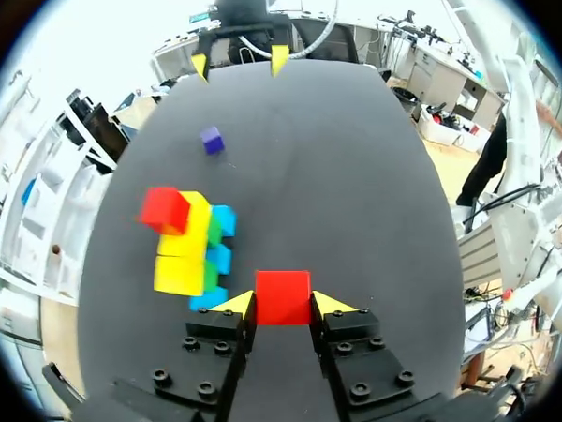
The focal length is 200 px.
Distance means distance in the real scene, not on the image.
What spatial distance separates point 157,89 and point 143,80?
3.083ft

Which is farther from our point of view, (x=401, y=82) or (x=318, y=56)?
(x=401, y=82)

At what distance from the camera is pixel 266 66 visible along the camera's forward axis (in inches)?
19.42

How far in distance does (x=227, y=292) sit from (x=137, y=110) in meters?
1.24

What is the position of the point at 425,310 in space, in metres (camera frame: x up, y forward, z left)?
(-0.123, 0.175, -0.183)

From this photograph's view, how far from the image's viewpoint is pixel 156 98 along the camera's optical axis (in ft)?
2.71

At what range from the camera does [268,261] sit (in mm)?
227

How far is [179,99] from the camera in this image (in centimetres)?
45.1

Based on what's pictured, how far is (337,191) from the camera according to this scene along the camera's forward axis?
0.26 m

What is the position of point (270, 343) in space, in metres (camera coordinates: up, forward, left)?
(-0.146, 0.182, 0.012)

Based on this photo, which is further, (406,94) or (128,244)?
(406,94)

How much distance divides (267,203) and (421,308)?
0.25 m

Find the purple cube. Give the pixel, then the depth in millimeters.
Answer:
(212,139), 293 millimeters

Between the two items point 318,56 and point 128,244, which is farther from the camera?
point 318,56

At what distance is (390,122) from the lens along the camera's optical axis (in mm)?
330

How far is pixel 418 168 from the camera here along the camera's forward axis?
27.4 cm

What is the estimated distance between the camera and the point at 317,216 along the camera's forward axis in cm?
24.8

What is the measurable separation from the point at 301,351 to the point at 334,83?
53.9cm
